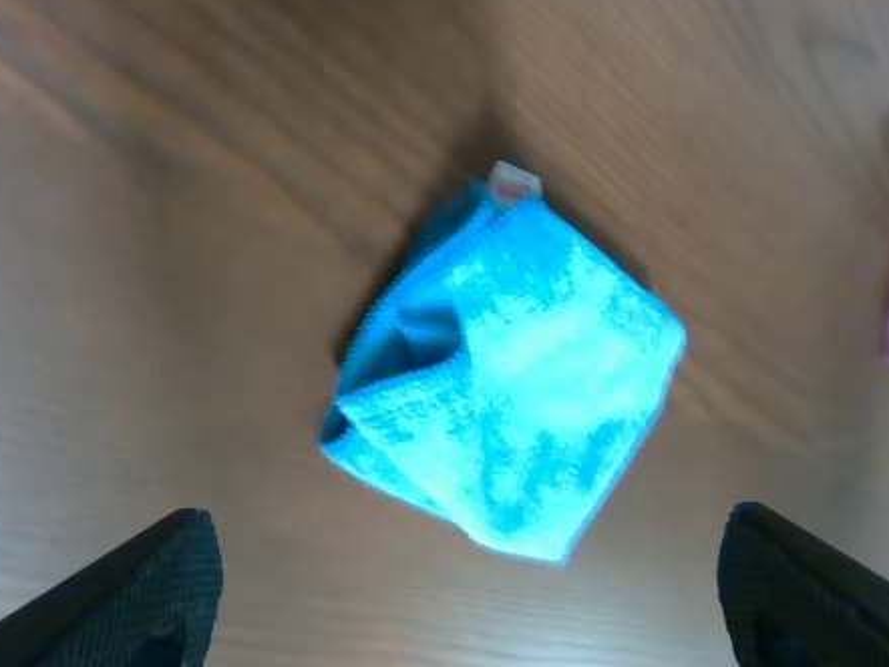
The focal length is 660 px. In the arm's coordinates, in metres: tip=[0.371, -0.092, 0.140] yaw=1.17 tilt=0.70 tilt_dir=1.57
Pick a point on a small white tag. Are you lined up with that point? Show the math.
Small white tag: pixel (503, 175)
Going straight down, the gripper lands at: (171, 331)
Offset right in the image ≈ 0.129 m
Offset up in the image ≈ 0.051 m
Image right, in the arm's axes = (cos(yaw), sin(yaw)) = (cos(1.17), sin(1.17)) = (0.390, 0.921)
Image up, in the arm's axes = (-sin(yaw), cos(yaw)) = (-0.921, 0.390)
Move = offset right × image right + offset up × image up = 0.129 × (0.390, 0.921) + 0.051 × (-0.921, 0.390) = (0.003, 0.139) m
New position = tip + move = (0.371, -0.092) + (0.003, 0.139) = (0.374, 0.047) m
Length of the move = √(0.003² + 0.139²) = 0.139 m
Lined up (within 0.02 m)? 0.139 ≥ 0.02, so no
